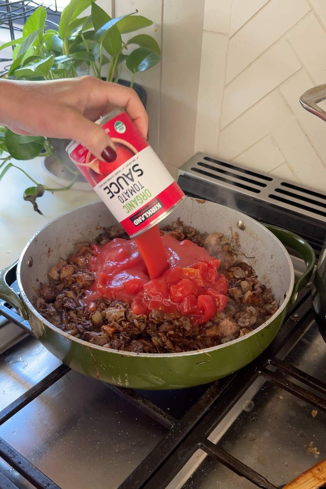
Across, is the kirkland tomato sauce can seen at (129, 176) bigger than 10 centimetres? No
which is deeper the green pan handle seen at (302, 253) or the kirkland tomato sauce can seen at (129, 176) The green pan handle
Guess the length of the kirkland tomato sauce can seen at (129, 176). Approximately 10.7 centimetres
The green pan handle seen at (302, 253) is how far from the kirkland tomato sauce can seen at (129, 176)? Approximately 22.2 centimetres
